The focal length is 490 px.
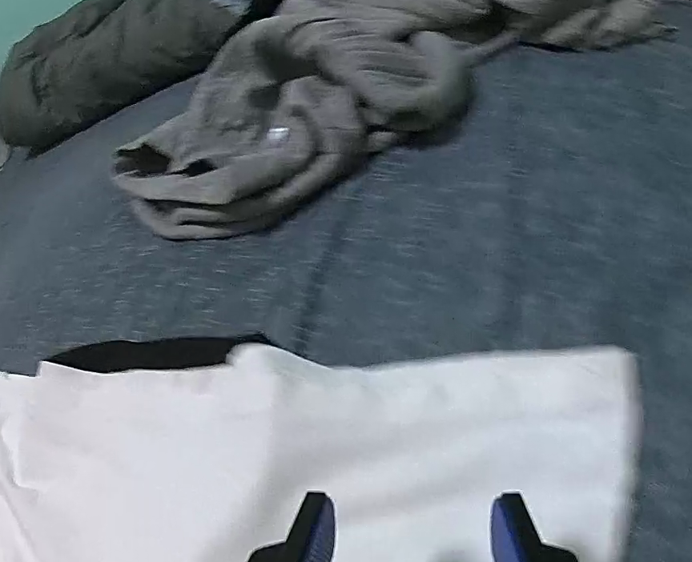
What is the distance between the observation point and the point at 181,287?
0.340 m

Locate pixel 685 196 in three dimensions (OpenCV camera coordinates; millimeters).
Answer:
(198, -61, 242)

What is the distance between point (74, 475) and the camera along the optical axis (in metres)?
0.251

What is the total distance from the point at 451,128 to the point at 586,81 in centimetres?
13.7

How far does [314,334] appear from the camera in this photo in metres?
0.263

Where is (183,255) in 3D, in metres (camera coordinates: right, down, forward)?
(-0.126, -0.023, 0.370)

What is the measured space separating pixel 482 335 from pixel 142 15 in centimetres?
82.0

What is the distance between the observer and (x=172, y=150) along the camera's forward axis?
1.454ft

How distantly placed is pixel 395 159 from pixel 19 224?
2.051 feet

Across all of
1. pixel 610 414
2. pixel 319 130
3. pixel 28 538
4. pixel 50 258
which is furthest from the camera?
pixel 50 258

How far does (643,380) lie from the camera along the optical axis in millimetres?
176

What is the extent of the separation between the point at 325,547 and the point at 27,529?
10.30 inches

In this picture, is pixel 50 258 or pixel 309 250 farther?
pixel 50 258

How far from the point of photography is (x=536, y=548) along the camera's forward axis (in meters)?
0.081

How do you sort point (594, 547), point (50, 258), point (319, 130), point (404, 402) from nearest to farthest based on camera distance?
point (594, 547) → point (404, 402) → point (319, 130) → point (50, 258)

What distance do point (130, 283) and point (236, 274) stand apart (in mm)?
111

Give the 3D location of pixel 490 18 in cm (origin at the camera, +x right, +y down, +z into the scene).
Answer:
(13.9, -28.7, 45.3)

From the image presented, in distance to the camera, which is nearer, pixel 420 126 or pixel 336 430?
pixel 336 430

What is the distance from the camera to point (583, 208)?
0.860 ft

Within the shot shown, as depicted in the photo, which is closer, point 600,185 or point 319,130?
point 600,185

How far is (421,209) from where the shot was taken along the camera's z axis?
0.307m

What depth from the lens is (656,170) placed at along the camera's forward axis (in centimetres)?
26.5

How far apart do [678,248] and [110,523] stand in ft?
1.107
